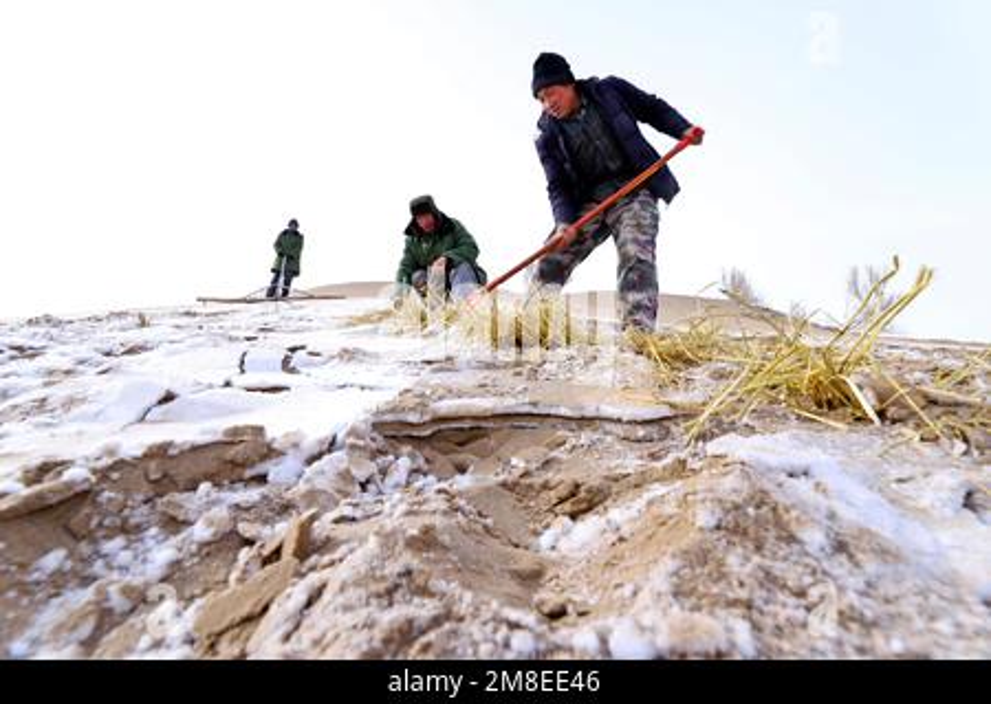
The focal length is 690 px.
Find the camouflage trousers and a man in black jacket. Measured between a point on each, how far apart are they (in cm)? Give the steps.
Camouflage trousers: pixel (630, 254), depth ≈ 360.1 cm
Man in black jacket: pixel (597, 172), depth ≈ 392.4 cm
Gap across the image ≈ 52.2 cm
Depth gap = 392.4 - 360.1 = 32.3 cm
Total distance = √(gap across the image² + depth gap²) = √(52.2² + 32.3²) = 61.4 cm
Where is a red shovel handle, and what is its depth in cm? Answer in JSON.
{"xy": [604, 205], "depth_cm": 366.8}
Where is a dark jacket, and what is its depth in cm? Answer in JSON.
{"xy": [626, 135], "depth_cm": 376.5}
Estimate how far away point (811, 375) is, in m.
1.952
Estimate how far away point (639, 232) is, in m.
3.625
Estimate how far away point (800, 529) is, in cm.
138.9
